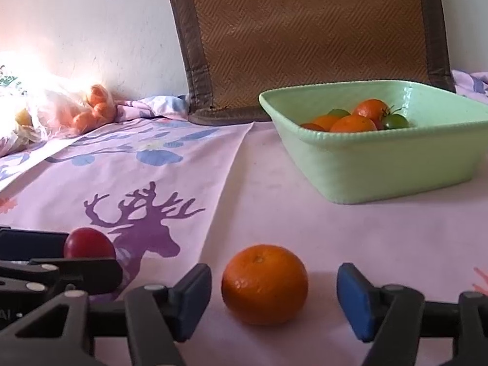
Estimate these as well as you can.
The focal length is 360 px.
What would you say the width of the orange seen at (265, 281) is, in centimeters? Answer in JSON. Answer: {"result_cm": 3.6}
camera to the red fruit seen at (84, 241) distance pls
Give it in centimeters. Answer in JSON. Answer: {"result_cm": 17.3}
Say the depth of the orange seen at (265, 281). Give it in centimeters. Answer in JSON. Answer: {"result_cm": 14.2}
